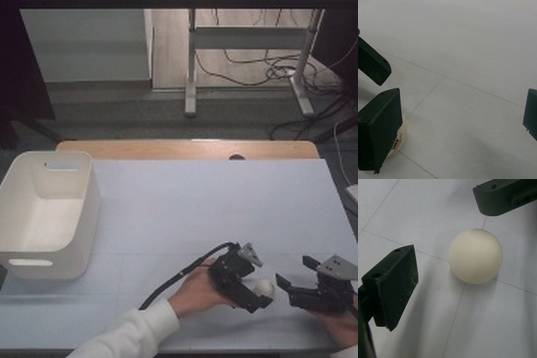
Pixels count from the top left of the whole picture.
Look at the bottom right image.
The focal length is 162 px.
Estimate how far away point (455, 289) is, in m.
0.130
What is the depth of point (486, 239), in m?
0.107
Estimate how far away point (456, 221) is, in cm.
15.6
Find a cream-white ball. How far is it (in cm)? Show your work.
Position in the image: (476, 256)
Edge pixels: (476, 228), (476, 283)
Apparent size = 283 - 228 = 55 px
Real size: about 3.9 cm
Depth = focal length * real size / apparent size = 162 * 3.9 / 55 = 11.5 cm
